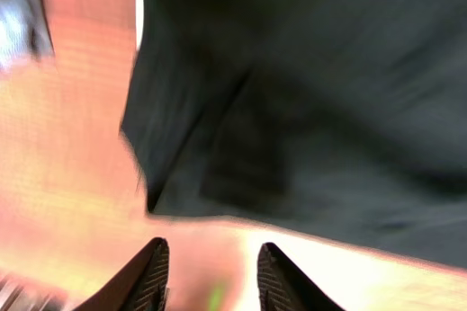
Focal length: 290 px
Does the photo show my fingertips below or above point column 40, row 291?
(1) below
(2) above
(2) above
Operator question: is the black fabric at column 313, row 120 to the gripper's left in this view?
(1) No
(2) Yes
(1) No
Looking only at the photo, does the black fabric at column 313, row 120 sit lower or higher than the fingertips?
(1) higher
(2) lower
(1) higher
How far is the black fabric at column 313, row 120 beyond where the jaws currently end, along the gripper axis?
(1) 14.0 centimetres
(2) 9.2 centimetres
(2) 9.2 centimetres
